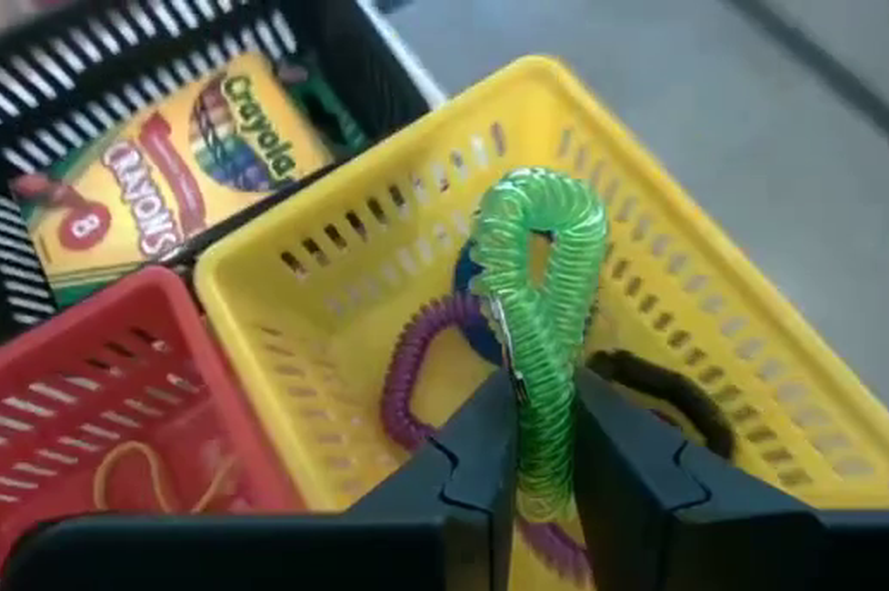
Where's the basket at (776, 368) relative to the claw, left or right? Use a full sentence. To bring the tool in line with the basket at (776, 368), nudge it right.
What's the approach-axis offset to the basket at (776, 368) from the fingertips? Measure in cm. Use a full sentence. Projected onto the approach axis, the distance from the fingertips to the basket at (776, 368) comes to 2.7 centimeters.
